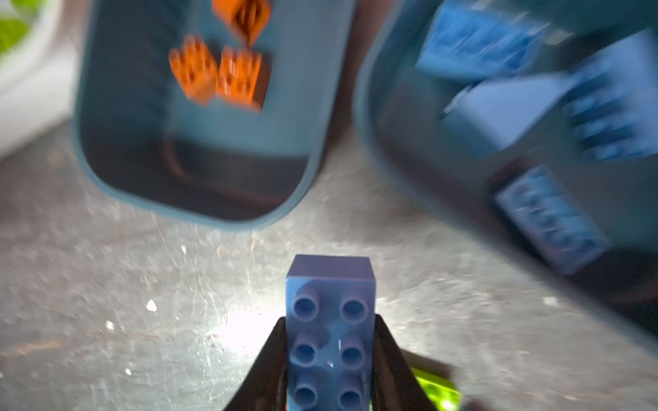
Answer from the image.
**Question:** After a left-right flip of the picture, where would the orange brick at (193, 63) sit relative to the lime green brick at (442, 391): right or left? Return JSON.
**Answer:** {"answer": "right"}

**Question:** With pixel x growing to the right, is the x of the lime green brick at (442, 391) minus the x of the orange brick at (193, 63) positive or negative? Return JSON.
**Answer:** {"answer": "positive"}

**Question:** Which side edge, right or left, could the light blue brick at (478, 45) reach with the shorter sideways trip? Return JSON.
**Answer:** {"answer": "right"}

